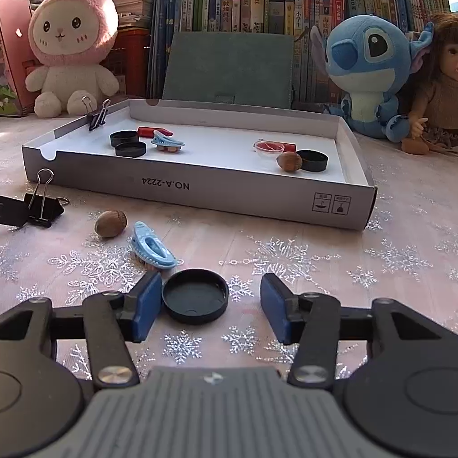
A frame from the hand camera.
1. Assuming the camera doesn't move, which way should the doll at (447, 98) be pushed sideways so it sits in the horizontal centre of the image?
left
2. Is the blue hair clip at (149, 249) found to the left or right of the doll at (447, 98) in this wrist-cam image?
left
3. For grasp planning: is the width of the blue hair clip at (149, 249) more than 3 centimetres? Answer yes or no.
no
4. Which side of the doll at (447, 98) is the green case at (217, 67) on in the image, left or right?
left
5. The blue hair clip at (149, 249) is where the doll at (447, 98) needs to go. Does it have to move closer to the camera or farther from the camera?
closer
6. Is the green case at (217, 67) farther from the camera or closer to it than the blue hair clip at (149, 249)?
farther
